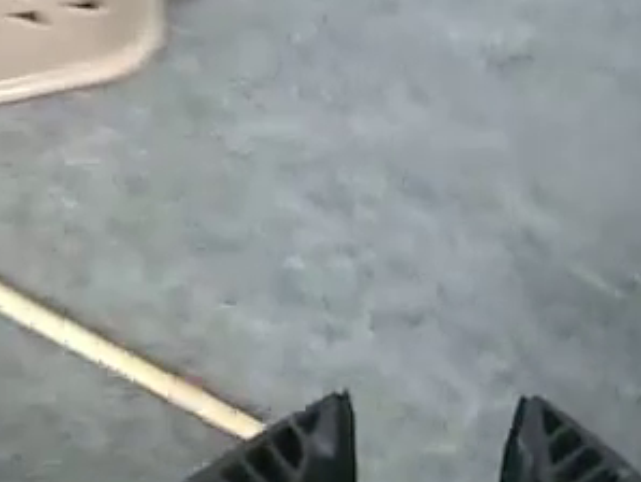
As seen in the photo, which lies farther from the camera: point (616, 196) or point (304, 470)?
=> That would be point (616, 196).
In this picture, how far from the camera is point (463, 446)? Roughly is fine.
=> It's about 10 in away.
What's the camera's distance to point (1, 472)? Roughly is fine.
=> I'd estimate 11 in.
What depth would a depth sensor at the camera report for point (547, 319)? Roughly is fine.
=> Around 10 in.
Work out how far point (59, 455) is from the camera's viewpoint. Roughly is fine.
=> It's 11 in away.
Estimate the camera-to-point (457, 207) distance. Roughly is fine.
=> The camera is 11 in from point (457, 207).
